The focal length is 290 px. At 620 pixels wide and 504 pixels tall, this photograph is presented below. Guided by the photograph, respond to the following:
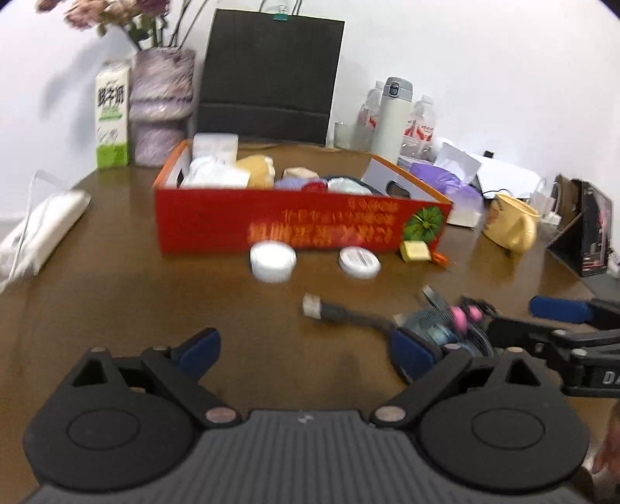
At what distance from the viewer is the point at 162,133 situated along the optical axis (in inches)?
18.64

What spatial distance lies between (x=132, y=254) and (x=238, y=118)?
1.175 feet

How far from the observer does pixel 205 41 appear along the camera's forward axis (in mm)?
465

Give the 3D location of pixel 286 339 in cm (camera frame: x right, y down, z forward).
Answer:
(-1.5, 5.7, 20.1)

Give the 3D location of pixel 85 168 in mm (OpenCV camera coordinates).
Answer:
(-557, -228, 547)

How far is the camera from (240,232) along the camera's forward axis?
0.264 m

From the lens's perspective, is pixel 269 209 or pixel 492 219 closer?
pixel 269 209

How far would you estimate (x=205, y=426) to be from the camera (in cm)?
5.6

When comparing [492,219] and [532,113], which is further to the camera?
[532,113]

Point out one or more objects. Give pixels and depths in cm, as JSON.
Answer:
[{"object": "yellow block", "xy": [415, 251], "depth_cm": 31.7}, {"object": "red box", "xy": [298, 221], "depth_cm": 27.3}]

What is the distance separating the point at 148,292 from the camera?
215mm

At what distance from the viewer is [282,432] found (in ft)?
0.175

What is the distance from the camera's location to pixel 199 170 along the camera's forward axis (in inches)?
11.67

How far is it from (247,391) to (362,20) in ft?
2.412

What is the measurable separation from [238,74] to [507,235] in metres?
0.558

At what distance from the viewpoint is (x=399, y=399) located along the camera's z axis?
2.58 inches

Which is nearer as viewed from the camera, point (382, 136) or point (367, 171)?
point (367, 171)

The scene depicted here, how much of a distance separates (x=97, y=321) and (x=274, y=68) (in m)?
0.500
